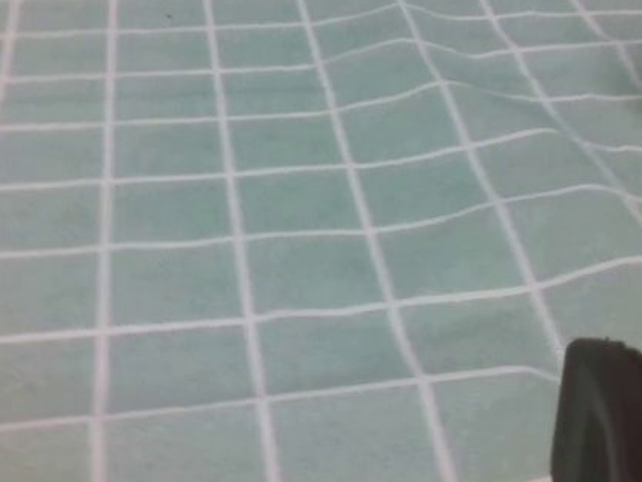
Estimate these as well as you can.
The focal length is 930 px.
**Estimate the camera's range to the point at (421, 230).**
approx. 33.9 centimetres

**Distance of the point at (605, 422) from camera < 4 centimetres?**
nope

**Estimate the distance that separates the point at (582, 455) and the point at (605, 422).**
approx. 0.5 centimetres

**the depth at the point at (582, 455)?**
approx. 8.6 centimetres

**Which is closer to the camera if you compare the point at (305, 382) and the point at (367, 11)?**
the point at (305, 382)

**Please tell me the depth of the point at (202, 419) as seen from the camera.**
approx. 27.3 centimetres

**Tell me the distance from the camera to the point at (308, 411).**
approx. 27.5 centimetres

